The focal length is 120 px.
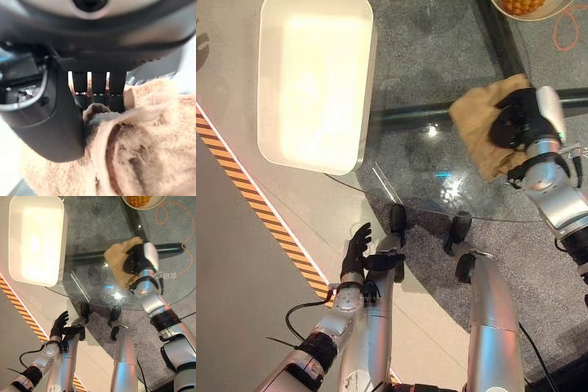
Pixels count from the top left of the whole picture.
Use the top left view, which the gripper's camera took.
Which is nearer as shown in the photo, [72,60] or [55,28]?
[55,28]

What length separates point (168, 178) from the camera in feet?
0.313

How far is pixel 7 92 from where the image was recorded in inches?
2.29

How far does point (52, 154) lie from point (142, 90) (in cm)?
9.1

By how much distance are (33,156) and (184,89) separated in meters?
0.205

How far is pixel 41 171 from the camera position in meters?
0.099

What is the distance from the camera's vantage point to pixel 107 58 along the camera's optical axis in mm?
63

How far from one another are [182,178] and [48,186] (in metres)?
0.106

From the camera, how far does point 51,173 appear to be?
0.096 meters

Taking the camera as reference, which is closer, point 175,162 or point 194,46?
point 175,162

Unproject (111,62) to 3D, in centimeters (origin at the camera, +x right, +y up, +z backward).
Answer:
(0.7, 2.0, -7.1)

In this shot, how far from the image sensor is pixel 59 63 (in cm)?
7.0

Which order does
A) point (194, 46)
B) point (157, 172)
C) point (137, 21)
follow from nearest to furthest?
point (137, 21), point (157, 172), point (194, 46)

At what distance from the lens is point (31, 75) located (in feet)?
0.188

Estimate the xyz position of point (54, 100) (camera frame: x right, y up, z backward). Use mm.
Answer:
(-22, -1, -60)

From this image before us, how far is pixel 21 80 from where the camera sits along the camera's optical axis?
0.059m

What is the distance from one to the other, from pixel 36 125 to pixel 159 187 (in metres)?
0.101

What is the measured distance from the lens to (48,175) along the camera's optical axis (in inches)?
3.81

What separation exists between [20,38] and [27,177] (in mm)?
111

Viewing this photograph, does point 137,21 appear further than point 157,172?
No

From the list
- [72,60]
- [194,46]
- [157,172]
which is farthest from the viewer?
[194,46]

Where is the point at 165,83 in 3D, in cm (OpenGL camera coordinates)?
(5.8, 1.3, -11.2)

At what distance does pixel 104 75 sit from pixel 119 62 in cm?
3.8
